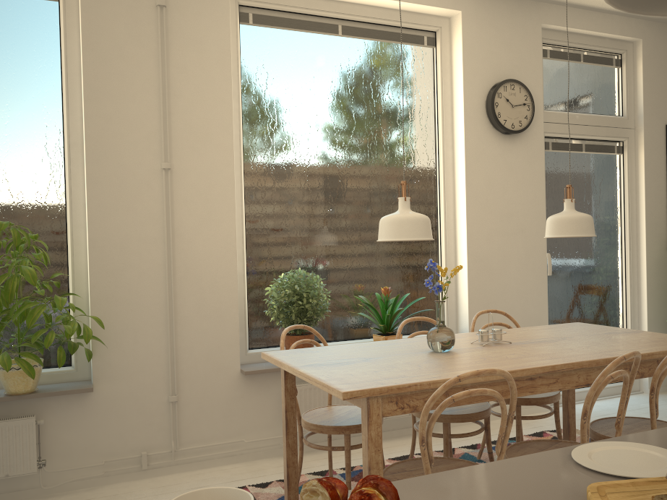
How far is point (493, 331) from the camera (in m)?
2.803
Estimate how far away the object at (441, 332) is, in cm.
267.5
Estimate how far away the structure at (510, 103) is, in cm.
437.3
